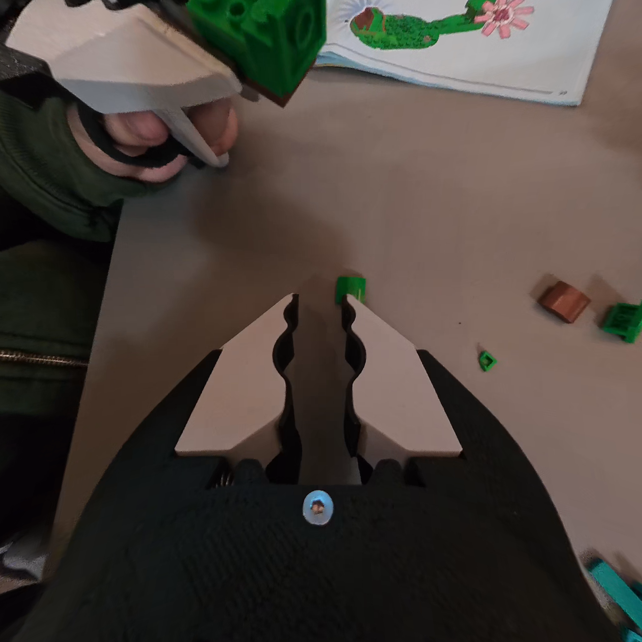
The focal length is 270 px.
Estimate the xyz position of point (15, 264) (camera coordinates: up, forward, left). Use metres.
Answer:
(0.034, 0.164, 0.186)

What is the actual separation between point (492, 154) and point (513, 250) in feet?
0.218

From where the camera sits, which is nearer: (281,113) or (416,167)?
(416,167)

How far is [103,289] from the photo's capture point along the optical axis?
21.1 cm

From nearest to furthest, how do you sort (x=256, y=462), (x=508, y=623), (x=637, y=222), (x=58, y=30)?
(x=508, y=623) < (x=256, y=462) < (x=58, y=30) < (x=637, y=222)

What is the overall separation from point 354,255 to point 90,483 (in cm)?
21.0

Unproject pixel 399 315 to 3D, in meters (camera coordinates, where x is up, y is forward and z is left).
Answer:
(0.003, 0.156, -0.045)

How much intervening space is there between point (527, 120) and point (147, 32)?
0.210 metres

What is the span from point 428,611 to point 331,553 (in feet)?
0.050

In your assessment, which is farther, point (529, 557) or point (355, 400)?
point (355, 400)

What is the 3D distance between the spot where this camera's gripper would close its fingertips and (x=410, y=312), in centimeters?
5.3

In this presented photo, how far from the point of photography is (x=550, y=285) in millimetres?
146

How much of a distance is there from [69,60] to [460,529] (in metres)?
0.152

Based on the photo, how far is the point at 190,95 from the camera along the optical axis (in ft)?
0.244

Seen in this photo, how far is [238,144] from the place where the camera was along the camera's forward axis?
0.671 feet

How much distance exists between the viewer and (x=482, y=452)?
63 millimetres

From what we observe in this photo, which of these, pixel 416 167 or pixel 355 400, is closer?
pixel 355 400

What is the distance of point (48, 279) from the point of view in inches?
6.99

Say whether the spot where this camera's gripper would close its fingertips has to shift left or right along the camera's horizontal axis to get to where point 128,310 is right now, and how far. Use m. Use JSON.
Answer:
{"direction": "left", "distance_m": 0.132}

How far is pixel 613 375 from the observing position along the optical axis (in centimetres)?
13.2

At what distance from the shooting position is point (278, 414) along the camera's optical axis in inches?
2.84

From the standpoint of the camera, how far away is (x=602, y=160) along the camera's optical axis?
0.157 metres

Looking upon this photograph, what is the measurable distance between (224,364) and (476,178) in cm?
18.2

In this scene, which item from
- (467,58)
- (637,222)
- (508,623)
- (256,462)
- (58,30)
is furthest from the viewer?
(467,58)

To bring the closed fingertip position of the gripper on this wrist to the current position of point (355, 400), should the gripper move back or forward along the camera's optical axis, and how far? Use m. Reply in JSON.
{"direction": "back", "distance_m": 0.077}

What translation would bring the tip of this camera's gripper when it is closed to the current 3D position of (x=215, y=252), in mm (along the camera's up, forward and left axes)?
(33, 32, 72)

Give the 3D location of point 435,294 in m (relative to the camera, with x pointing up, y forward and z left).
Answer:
(0.015, 0.155, -0.066)
